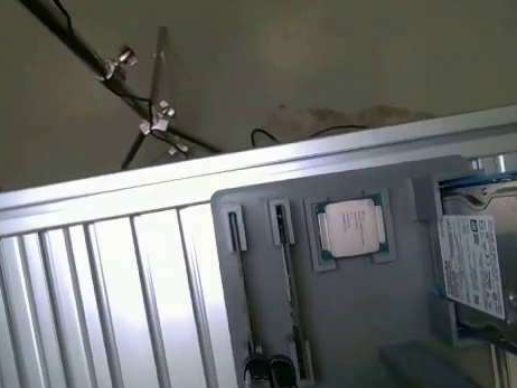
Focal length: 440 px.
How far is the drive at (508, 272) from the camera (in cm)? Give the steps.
Actual size ~ 9.7 cm
Edges: (499, 181), (516, 351)
Size in pixels = sqrt((516 - 499)**2 + (351 - 181)**2) = 171 px
Depth = focal length * actual size / size in pixels = 440 * 9.7 / 171 = 25.0 cm
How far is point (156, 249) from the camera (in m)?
0.36
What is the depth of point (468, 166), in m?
0.35
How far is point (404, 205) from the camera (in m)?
0.34
